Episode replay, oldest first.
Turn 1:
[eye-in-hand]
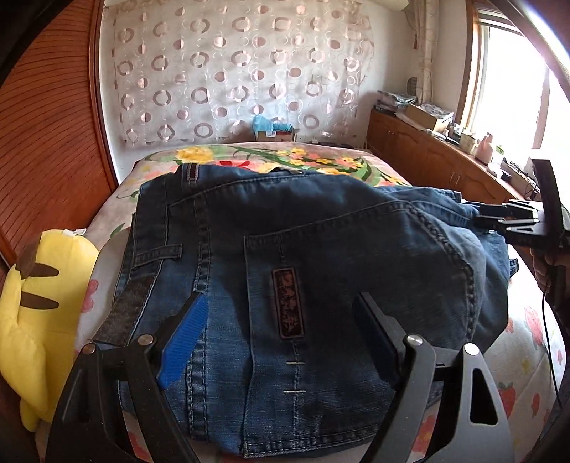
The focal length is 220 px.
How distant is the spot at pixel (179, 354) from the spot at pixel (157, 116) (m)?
1.91
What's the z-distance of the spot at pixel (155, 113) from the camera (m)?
1.34
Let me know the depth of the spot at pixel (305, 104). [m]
1.61
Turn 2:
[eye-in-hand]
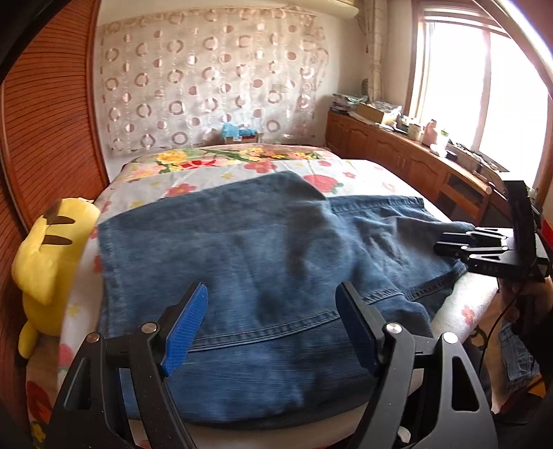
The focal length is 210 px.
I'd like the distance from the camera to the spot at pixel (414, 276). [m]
0.23
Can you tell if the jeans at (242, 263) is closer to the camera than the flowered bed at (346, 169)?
Yes.
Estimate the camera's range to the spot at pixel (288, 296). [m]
0.17
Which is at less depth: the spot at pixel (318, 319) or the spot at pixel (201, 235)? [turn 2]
spot at pixel (318, 319)
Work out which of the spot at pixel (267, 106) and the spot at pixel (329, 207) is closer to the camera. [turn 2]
spot at pixel (329, 207)
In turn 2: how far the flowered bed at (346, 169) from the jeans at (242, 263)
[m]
0.39
